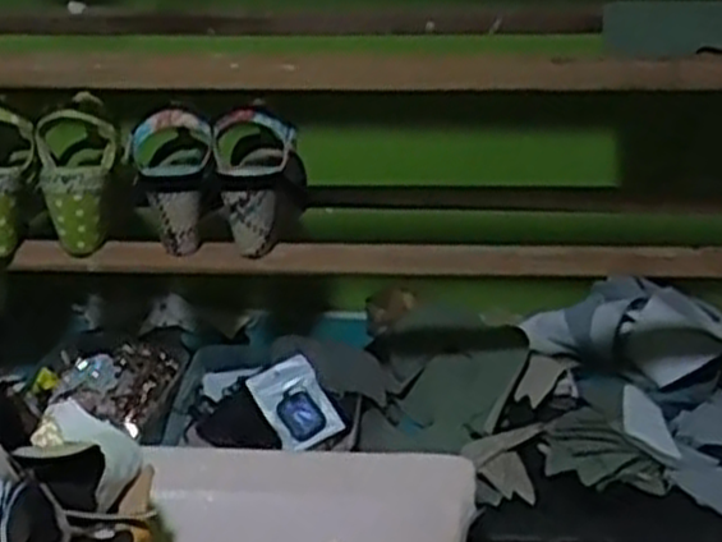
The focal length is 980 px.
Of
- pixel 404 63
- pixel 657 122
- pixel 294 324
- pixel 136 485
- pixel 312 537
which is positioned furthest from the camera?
pixel 294 324

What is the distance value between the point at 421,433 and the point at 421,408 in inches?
1.35

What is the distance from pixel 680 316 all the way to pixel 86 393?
2.229 ft

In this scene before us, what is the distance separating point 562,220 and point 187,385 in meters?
0.450

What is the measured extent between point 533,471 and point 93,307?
609mm

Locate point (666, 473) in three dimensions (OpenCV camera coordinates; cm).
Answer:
(31.5, 20.9, 101.4)

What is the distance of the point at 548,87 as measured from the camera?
82.2 centimetres

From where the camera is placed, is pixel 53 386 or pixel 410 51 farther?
pixel 53 386

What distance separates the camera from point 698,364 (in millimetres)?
1185

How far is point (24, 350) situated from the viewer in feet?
4.224

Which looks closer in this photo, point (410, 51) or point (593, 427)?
point (410, 51)

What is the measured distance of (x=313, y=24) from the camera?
1.250 meters

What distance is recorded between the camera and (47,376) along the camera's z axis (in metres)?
1.061

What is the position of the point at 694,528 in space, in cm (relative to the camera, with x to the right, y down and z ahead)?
(32.5, 25.1, 95.9)

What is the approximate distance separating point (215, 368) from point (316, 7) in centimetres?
46.1

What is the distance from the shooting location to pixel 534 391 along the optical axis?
1089 millimetres

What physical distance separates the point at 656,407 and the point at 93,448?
66.9 cm

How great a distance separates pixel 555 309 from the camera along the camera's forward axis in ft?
4.013

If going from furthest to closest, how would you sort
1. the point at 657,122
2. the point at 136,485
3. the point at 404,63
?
the point at 657,122 > the point at 404,63 > the point at 136,485

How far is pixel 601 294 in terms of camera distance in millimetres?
1195

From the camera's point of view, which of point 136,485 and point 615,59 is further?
point 615,59

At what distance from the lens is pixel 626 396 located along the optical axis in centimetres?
107.8

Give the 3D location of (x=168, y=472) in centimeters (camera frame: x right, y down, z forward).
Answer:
(-16.6, 17.3, 83.5)
